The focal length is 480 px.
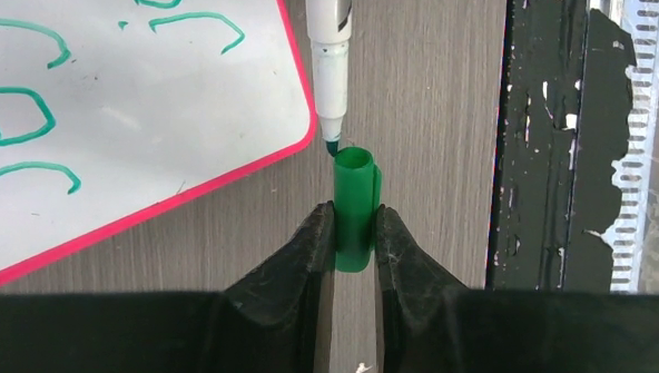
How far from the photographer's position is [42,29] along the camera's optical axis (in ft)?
0.736

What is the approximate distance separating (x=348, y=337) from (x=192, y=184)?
203 mm

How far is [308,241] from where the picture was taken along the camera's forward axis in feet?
0.364

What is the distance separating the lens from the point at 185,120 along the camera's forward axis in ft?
0.899

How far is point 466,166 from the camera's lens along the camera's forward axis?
0.380 metres

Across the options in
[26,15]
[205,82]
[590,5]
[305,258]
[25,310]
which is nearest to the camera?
[25,310]

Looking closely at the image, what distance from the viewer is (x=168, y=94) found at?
0.880 feet

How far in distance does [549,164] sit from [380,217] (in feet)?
0.992

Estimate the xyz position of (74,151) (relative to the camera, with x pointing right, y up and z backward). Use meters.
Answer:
(-0.120, 0.017, -0.232)

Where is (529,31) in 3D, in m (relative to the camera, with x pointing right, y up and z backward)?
(0.156, 0.121, -0.360)

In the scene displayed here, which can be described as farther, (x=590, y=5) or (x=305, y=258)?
(x=590, y=5)

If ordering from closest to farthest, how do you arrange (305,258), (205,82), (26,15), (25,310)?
1. (25,310)
2. (305,258)
3. (26,15)
4. (205,82)

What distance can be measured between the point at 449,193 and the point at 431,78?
0.092m

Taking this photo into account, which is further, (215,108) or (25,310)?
(215,108)

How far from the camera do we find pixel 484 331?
34 millimetres

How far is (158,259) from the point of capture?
15.31 inches

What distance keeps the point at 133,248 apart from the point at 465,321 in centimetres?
38.8

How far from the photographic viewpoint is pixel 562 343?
0.033m

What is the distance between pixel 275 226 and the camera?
1.265 ft

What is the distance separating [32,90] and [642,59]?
1.358 ft

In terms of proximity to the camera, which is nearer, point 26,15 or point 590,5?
point 26,15

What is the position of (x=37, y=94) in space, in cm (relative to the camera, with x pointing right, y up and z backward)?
(-13.2, 4.2, -22.2)

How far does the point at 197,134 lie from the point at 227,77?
4.2cm
